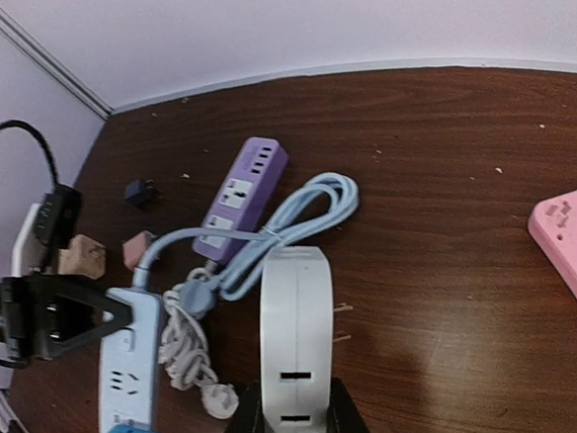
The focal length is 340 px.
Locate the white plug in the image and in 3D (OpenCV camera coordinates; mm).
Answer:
[220,401], at (-63, 172, 276)

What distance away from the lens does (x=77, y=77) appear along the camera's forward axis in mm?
635

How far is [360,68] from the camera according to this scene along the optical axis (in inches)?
17.24

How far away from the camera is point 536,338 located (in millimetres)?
223

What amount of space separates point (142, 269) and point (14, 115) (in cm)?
62.1

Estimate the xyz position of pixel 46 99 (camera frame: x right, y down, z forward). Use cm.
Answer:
(-55.8, -27.1, 60.3)

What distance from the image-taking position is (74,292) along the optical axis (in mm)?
212

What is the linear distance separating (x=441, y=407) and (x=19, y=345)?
34.2cm

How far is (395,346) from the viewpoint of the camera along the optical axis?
0.275 meters

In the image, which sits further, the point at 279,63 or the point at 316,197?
the point at 279,63

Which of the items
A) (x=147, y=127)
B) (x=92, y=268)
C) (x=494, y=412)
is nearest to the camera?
(x=494, y=412)

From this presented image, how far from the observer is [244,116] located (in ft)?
1.596

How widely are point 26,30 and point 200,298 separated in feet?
2.331

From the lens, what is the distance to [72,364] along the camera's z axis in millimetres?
422

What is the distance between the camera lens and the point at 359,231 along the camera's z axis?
0.338 meters

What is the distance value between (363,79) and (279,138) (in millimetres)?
143

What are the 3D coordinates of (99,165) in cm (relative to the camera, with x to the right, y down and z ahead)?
(-39.5, -10.6, 61.9)

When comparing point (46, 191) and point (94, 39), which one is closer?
point (94, 39)
